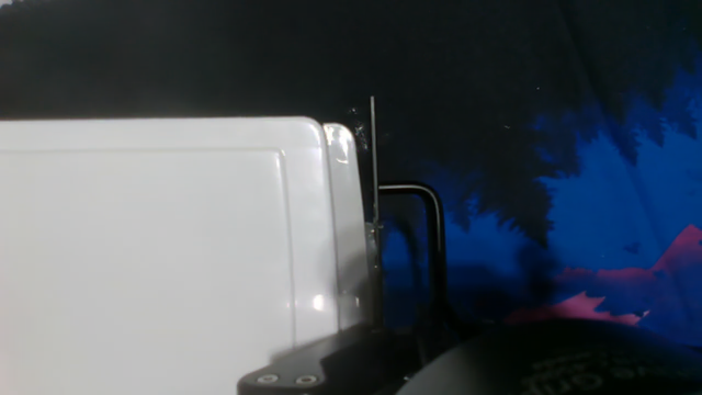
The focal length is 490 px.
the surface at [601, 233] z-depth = 14.4 in
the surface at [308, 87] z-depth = 14.5 in
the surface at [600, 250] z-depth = 14.4 in
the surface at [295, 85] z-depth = 14.5 in
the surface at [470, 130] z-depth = 14.5 in
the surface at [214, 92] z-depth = 14.5 in
